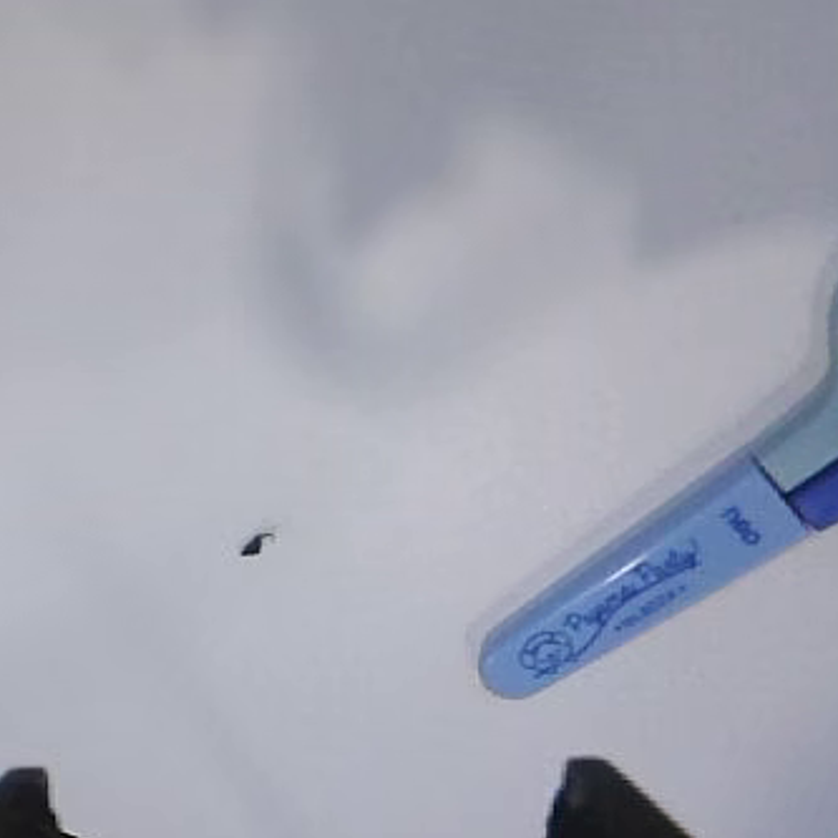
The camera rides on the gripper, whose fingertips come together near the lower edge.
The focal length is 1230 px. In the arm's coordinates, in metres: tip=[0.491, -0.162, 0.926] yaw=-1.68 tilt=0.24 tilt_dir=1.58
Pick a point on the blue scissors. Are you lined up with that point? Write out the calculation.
Blue scissors: at (806, 502)
Going straight down, the gripper lands at: (441, 379)
Offset right in the image ~ 0.067 m
Offset up in the image ~ -0.015 m
Image right, in the arm's axes = (cos(yaw), sin(yaw)) = (cos(-1.68), sin(-1.68)) = (-0.109, -0.994)
Image up, in the arm's axes = (-sin(yaw), cos(yaw)) = (0.994, -0.109)
Move = offset right * image right + offset up * image up = 0.067 * (-0.109, -0.994) + (-0.015) * (0.994, -0.109) = (-0.022, -0.065) m
Target = tip + move = (0.491, -0.162) + (-0.022, -0.065) = (0.469, -0.227) m
Length of the move = sqrt((-0.022)**2 + (-0.065)**2) = 0.069 m
Lined up (within 0.02 m)? 0.069 >= 0.02, so no
